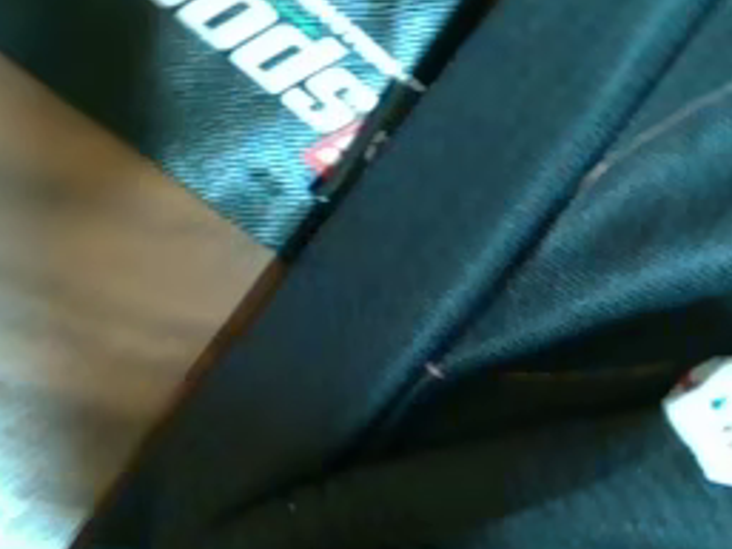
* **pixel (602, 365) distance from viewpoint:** 9.2 cm
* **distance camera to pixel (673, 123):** 8.6 cm
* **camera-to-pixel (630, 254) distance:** 8.7 cm
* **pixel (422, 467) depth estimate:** 9.1 cm
